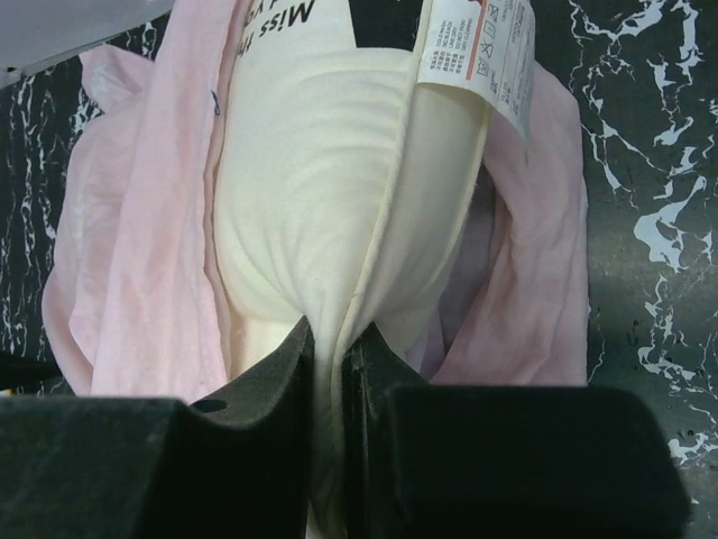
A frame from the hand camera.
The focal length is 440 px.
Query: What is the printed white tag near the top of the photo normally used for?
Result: Such a tag is normally used to give care instructions, such as how to wash the item.
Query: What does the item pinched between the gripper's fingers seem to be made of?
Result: It seems to be made of soft, cream-coloured fabric.
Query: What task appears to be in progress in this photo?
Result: The gripper appears to be grasping and handling a soft item that lies on pink material.
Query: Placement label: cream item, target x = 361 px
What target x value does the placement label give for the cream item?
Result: The placement label gives a target x value of 361 px.
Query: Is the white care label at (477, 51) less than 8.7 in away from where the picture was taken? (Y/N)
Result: Y
